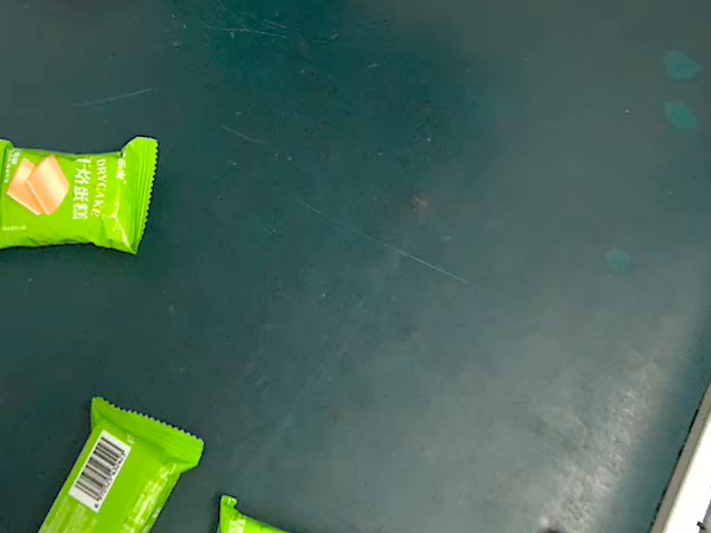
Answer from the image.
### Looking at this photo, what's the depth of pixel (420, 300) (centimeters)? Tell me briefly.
Pixel (420, 300) sits 32.7 centimeters from the camera.

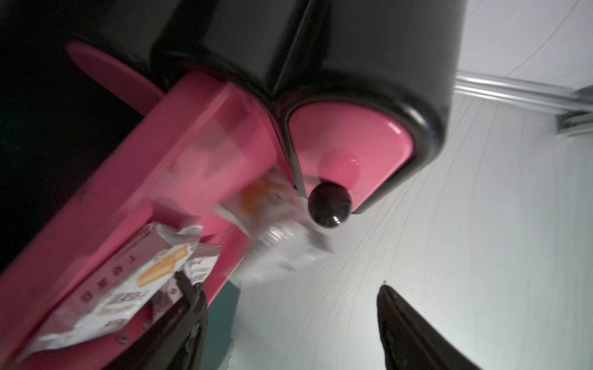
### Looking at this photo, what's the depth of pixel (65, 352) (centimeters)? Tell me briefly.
Pixel (65, 352) sits 10.3 centimeters from the camera.

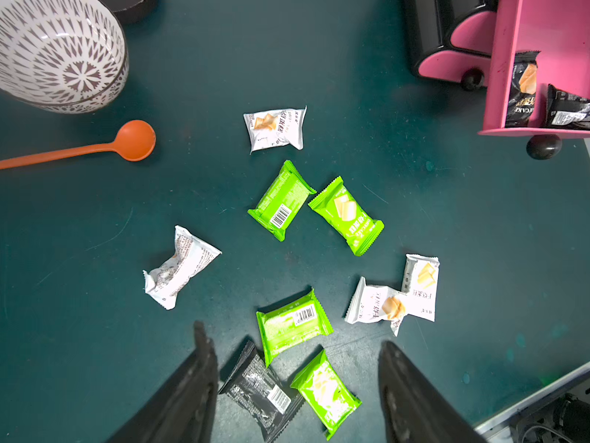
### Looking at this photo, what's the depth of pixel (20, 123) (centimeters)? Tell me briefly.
Pixel (20, 123) sits 25.5 centimeters from the camera.

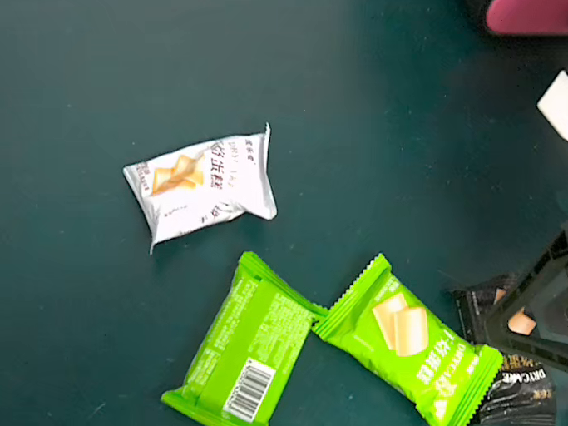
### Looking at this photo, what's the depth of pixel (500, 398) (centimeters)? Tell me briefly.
Pixel (500, 398) sits 27.4 centimeters from the camera.

